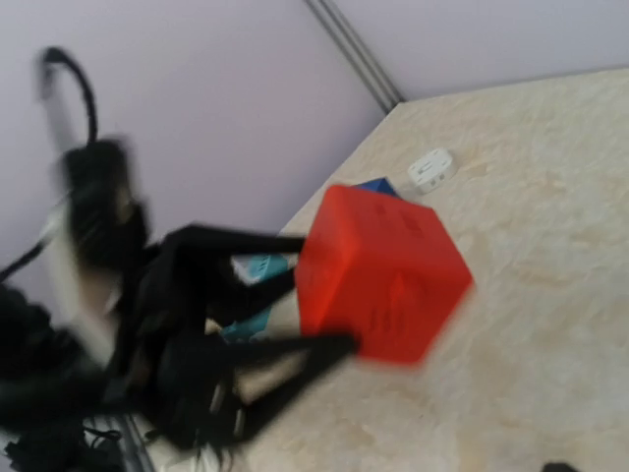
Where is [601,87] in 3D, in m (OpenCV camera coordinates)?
(0.348, -0.178, 0.534)

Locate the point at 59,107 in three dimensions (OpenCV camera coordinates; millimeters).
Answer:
(-373, -192, 690)

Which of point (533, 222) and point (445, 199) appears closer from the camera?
point (533, 222)

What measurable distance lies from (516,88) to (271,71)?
409mm

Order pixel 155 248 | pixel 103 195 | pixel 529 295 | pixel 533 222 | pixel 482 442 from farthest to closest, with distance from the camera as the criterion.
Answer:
pixel 533 222 > pixel 529 295 > pixel 482 442 > pixel 155 248 > pixel 103 195

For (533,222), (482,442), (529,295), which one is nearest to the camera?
(482,442)

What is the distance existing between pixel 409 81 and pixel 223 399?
0.777m

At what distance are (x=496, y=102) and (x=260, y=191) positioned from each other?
0.414 m

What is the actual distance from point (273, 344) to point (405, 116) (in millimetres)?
718

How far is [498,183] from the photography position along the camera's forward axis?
0.537 m

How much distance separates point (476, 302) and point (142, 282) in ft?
0.992

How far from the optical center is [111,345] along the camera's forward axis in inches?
8.39

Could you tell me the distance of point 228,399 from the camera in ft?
0.709

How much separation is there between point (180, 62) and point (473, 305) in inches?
23.44

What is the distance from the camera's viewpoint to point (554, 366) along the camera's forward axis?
1.093 ft

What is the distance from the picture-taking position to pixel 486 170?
0.569m

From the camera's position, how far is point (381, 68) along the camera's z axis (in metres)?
0.903

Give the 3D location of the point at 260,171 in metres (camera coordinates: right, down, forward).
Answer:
(-0.084, -0.112, 0.861)

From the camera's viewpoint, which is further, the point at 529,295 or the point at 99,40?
the point at 99,40

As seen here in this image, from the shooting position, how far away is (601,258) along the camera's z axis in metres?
0.372

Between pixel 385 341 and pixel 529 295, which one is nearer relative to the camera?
pixel 385 341

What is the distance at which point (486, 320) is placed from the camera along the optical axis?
0.408 metres

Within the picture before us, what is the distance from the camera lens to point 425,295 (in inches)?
8.32
